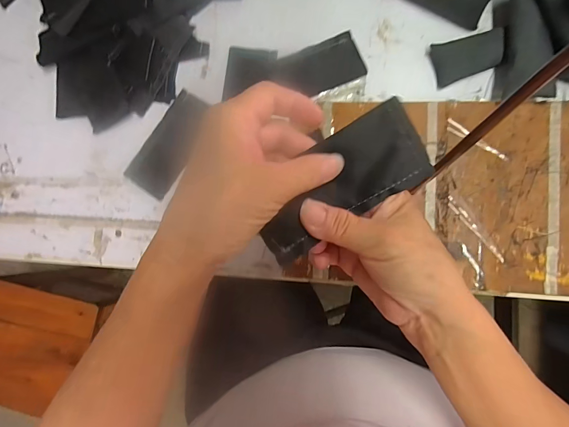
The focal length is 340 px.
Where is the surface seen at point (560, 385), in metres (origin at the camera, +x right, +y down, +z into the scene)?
(0.627, 0.391, 0.766)

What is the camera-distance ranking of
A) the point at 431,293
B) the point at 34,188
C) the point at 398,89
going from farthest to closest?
the point at 34,188 → the point at 398,89 → the point at 431,293

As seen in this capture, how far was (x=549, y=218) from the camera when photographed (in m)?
0.306

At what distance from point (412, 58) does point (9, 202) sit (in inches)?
18.72

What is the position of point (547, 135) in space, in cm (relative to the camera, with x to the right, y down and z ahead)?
(24.3, -7.2, 31.1)

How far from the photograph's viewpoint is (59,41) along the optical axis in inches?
15.15

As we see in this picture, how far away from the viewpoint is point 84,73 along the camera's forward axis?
1.234ft

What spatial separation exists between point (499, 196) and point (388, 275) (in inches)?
7.45

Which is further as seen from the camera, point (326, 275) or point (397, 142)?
point (326, 275)

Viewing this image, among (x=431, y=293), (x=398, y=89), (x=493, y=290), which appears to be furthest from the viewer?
(x=398, y=89)

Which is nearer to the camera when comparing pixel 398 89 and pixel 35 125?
pixel 398 89

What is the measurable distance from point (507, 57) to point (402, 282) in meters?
0.260

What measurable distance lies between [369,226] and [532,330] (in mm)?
876

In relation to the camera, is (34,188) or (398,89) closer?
(398,89)

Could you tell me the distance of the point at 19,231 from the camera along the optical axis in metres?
0.382

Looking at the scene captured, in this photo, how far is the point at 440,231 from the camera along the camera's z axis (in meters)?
0.317

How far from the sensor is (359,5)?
0.357 m

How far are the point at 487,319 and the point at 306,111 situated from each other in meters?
0.165

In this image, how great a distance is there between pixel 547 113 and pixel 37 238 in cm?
54.1

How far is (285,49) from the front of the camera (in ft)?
1.194

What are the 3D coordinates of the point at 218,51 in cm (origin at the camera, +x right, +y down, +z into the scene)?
(-7.3, -17.9, 37.1)

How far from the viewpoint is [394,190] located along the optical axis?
21.3cm

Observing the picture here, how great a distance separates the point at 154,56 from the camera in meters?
0.364
